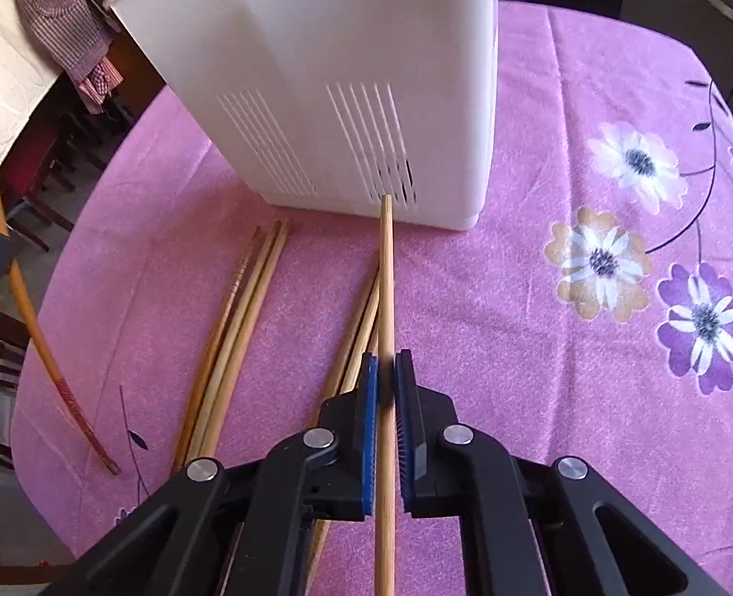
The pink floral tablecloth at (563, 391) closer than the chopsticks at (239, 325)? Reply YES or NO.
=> YES.
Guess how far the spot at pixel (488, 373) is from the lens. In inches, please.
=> 6.1 inches.
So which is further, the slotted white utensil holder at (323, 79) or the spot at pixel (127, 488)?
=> The spot at pixel (127, 488).
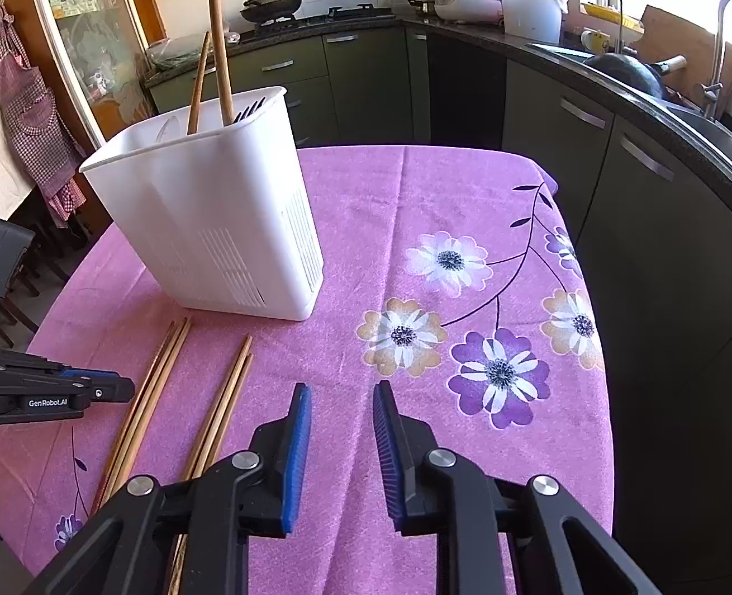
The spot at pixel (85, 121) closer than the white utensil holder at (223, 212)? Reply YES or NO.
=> NO.
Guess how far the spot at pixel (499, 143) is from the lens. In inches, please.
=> 36.7 inches.
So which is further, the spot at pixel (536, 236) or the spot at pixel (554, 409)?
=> The spot at pixel (536, 236).
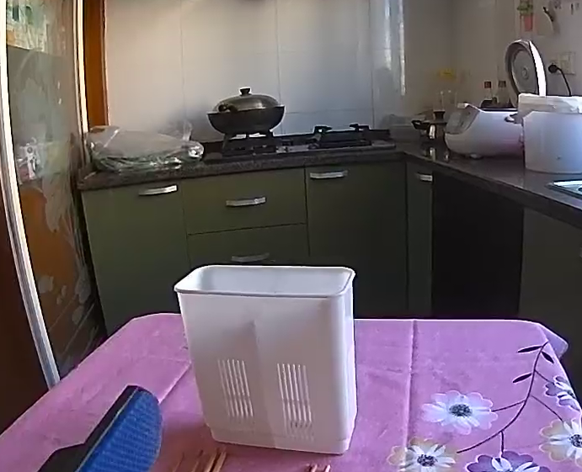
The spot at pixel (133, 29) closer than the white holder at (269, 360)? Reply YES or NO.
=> NO.
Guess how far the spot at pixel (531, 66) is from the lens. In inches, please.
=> 61.9 inches.
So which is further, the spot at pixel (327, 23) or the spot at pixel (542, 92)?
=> The spot at pixel (327, 23).
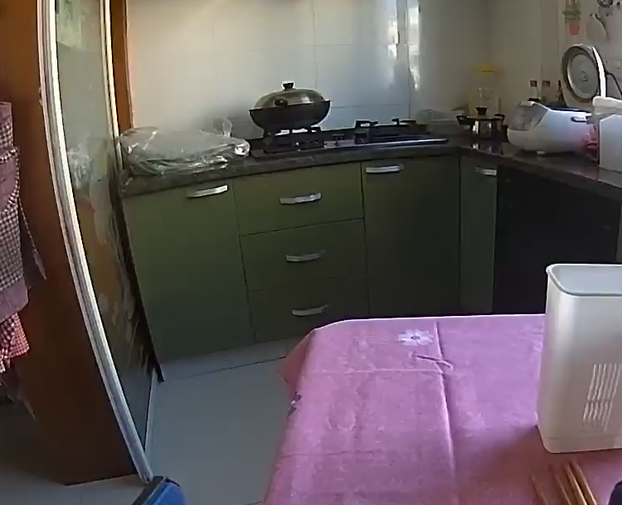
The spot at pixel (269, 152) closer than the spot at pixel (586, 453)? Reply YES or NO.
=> NO.
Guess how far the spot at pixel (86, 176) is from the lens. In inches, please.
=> 56.1 inches.
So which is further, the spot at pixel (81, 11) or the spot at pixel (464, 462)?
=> The spot at pixel (81, 11).
